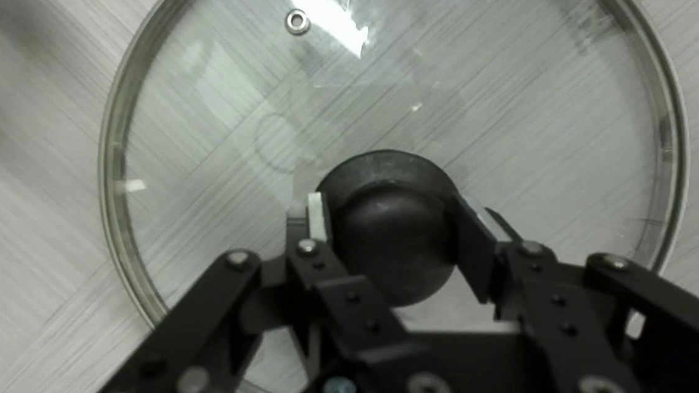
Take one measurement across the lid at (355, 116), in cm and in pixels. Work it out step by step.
Physical size ≈ 24.5 cm
Opposite edges: (101, 143), (676, 84)
Size in pixels = √((676 − 101)² + (143 − 84)²) = 578 px
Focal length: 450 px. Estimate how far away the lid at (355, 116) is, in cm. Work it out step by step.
Distance from the camera = focal length × physical size ÷ size in pixels = 450 × 24.5 ÷ 578 = 19.1 cm
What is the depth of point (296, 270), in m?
0.116
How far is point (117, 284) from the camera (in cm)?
23.8
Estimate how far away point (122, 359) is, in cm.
25.0
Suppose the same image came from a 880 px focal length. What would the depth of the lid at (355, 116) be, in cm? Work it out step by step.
Distance from the camera = focal length × physical size ÷ size in pixels = 880 × 24.5 ÷ 578 = 37.3 cm
